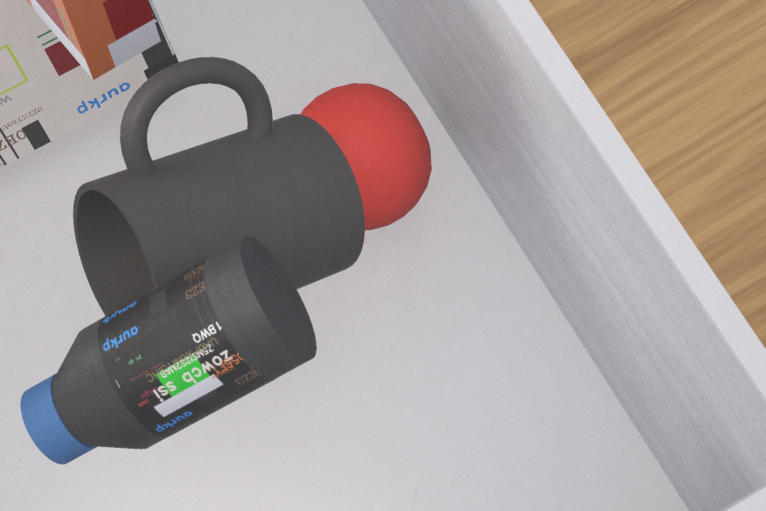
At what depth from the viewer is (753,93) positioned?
2.160 feet

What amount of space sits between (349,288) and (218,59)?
14.1cm

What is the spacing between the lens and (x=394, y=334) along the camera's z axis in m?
0.62

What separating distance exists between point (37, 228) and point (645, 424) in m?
0.28

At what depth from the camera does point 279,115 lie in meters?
0.65

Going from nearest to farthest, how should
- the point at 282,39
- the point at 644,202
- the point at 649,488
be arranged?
the point at 644,202 < the point at 649,488 < the point at 282,39

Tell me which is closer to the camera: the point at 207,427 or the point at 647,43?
the point at 207,427

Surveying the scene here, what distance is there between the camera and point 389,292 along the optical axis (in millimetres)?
627

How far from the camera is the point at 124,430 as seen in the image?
1.569 ft

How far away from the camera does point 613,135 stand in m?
0.47

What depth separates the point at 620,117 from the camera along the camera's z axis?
0.66 meters

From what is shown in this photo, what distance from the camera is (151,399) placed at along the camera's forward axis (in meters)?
0.47

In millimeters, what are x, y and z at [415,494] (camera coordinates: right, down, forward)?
(14, 102, 601)

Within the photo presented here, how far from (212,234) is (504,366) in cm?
16.3

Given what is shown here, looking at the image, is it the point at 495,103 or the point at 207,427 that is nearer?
the point at 495,103

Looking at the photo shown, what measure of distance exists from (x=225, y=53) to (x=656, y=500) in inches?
11.09

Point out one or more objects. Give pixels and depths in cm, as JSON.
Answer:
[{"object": "bottle", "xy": [173, 356], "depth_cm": 46.7}]

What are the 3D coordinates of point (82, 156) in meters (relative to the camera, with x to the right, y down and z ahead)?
(-0.138, -0.045, 0.647)
